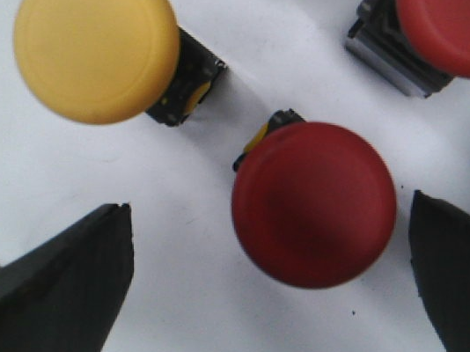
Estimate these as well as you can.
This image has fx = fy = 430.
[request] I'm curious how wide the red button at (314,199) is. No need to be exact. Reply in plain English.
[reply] About 0.04 m.
